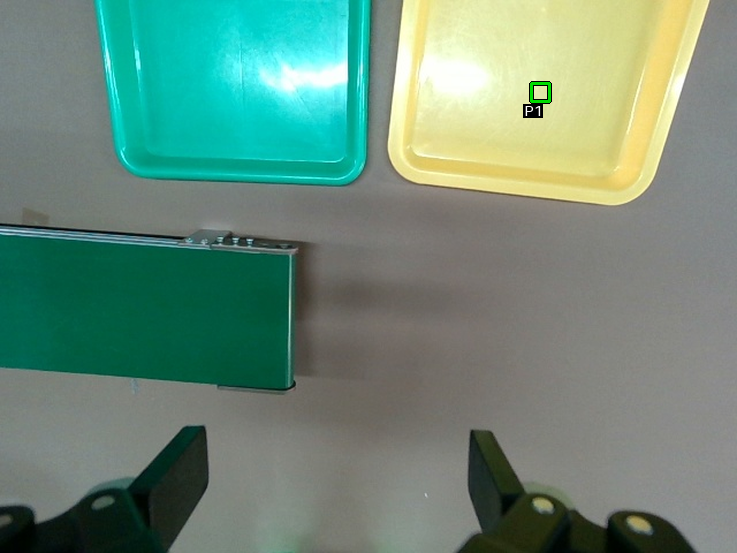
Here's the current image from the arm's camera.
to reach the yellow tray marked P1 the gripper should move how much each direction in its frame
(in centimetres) right: 18.0, up: 21.0, forward: 29.7
